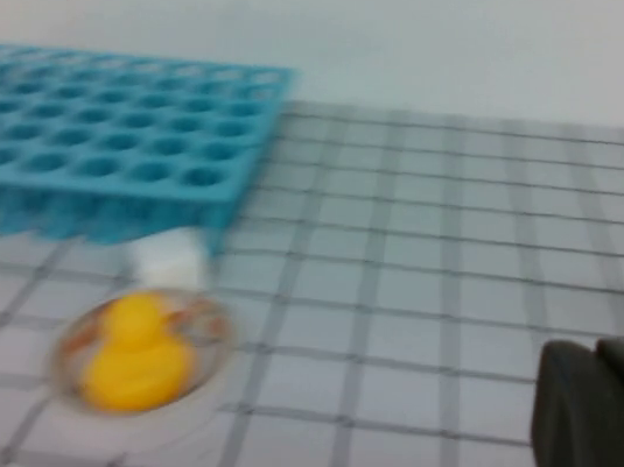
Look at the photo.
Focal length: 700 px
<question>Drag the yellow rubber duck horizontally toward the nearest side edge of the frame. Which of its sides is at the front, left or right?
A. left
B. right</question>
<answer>A</answer>
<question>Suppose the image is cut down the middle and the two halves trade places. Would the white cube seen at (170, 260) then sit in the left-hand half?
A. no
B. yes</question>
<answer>A</answer>
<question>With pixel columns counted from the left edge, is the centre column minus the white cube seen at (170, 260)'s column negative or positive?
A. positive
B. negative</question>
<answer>A</answer>
